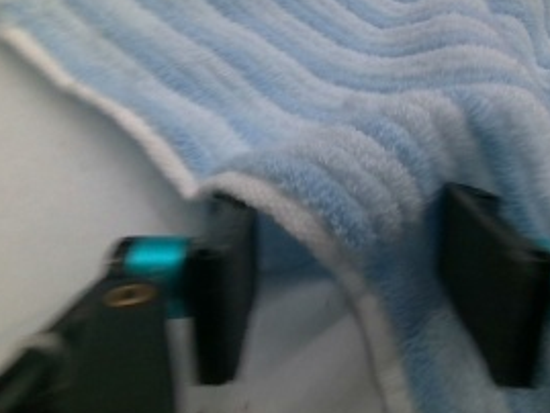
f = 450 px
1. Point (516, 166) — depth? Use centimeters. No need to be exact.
9 centimetres
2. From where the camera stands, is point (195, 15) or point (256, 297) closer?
Point (256, 297)
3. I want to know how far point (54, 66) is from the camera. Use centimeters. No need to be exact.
14 centimetres
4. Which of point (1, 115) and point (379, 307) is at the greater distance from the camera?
Point (1, 115)
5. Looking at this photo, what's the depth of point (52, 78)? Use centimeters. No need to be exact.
13 centimetres
